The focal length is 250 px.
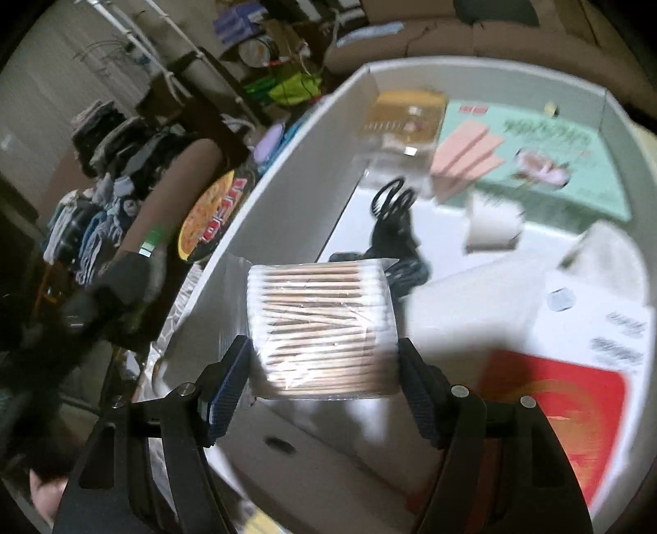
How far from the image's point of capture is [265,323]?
0.378 feet

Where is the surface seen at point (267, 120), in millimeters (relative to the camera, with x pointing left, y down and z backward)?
(311, -855, -1216)

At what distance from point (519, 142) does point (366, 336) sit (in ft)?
0.74

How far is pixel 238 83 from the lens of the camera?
988mm

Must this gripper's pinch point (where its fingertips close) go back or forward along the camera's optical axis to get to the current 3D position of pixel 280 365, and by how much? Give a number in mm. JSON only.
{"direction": "back", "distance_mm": 21}

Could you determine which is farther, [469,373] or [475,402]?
[469,373]

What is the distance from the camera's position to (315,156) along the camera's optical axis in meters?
0.21

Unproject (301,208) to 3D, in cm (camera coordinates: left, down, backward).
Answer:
(1.9, -5.6, -21.4)

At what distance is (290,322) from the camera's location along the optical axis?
11.4 centimetres

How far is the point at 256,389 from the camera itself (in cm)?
10.6

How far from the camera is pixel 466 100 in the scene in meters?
0.21

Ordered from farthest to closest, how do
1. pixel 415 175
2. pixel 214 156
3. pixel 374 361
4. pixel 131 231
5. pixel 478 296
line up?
pixel 214 156 → pixel 131 231 → pixel 415 175 → pixel 478 296 → pixel 374 361

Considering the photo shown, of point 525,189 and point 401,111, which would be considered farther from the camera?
point 401,111

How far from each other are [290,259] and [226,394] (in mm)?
152

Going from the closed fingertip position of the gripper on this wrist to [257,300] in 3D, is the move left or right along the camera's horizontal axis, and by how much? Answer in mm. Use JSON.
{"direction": "left", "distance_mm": 33}

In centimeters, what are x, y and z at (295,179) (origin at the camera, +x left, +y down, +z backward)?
(2.3, -7.8, -20.1)

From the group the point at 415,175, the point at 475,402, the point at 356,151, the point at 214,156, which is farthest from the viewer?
the point at 214,156

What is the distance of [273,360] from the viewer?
0.11m

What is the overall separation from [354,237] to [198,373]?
18.5cm

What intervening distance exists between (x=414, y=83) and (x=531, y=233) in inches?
8.45

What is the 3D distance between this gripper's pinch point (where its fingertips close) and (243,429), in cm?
8.4

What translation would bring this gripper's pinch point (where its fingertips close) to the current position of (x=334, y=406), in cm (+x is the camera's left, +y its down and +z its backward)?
(-0.8, 6.9, -5.0)

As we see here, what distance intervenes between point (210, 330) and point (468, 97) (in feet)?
1.14

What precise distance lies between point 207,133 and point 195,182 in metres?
0.21

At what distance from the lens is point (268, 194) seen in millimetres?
182

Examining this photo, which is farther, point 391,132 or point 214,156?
point 214,156

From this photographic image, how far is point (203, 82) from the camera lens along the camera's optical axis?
41.16 inches
